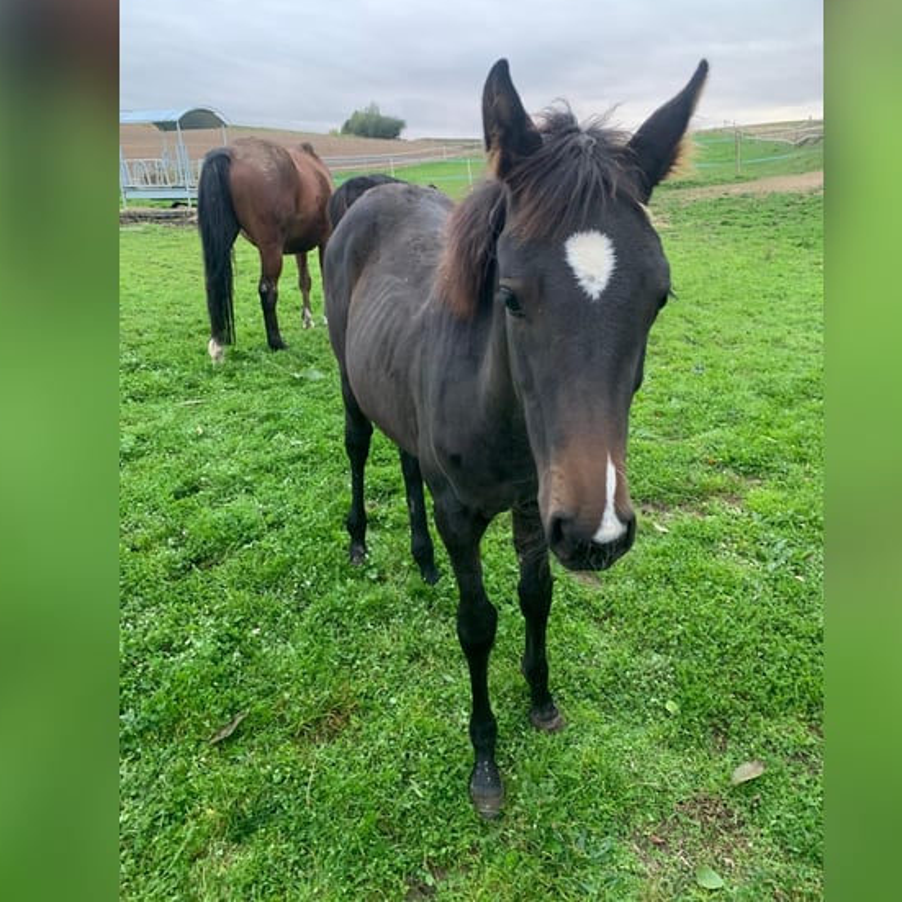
| the dark brown horse at (506,362) z-depth | 1.37 metres |
